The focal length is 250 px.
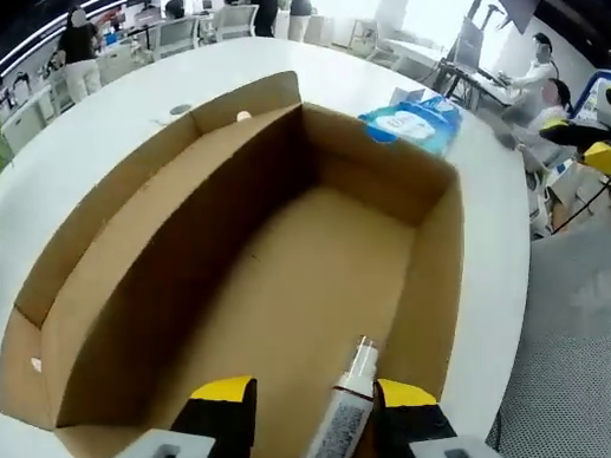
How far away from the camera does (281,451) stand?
11.6 centimetres

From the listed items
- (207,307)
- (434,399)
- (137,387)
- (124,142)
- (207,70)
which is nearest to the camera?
(434,399)

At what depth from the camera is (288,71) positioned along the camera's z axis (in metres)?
0.201

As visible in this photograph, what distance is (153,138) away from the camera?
0.749ft

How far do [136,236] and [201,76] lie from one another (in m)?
0.541

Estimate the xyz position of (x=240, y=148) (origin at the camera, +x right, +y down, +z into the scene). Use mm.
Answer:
(-45, -57, 162)

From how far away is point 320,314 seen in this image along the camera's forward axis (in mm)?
182

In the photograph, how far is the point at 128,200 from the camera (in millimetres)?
206

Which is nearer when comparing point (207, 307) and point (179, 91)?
point (207, 307)

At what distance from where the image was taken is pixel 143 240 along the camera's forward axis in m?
0.114

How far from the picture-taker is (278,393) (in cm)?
14.2

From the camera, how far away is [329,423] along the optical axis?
0.113m

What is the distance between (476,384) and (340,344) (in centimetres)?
14.3

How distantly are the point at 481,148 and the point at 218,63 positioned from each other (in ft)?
2.295

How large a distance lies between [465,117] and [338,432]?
764mm

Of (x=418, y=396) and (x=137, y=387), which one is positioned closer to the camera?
(x=418, y=396)

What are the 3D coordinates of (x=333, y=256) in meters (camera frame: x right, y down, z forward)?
(0.025, 0.024, 0.216)

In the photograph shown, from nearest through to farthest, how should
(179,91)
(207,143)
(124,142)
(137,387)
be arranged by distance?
(137,387)
(207,143)
(124,142)
(179,91)

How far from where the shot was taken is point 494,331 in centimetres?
18.8

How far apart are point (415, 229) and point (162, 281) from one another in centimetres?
23.4

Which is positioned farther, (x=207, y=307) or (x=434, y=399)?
(x=207, y=307)

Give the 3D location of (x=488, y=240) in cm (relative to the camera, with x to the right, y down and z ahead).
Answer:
(24.1, 0.6, 26.5)

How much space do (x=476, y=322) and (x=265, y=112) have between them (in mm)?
297
